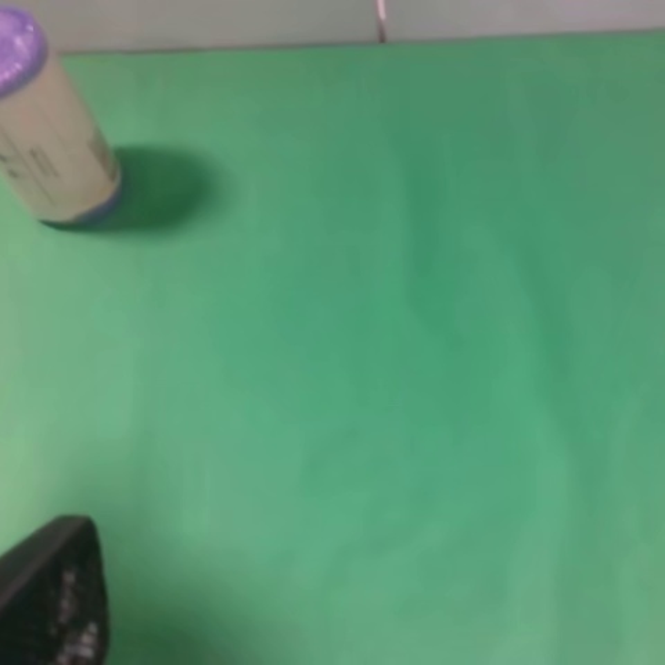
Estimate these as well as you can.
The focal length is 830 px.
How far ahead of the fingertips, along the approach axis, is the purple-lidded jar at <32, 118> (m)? 0.34m in the pointing direction.
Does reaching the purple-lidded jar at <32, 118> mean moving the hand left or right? I'm going with left.
